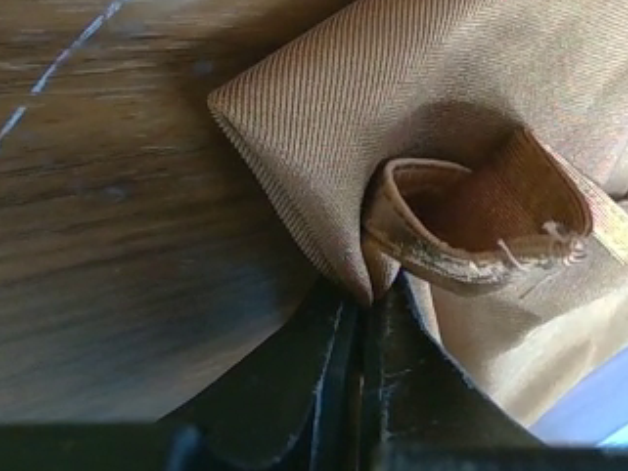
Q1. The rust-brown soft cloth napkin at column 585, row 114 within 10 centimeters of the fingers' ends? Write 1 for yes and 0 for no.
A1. 1

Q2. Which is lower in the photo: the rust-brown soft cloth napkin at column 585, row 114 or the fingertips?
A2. the fingertips

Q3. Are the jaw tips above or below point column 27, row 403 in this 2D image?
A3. above

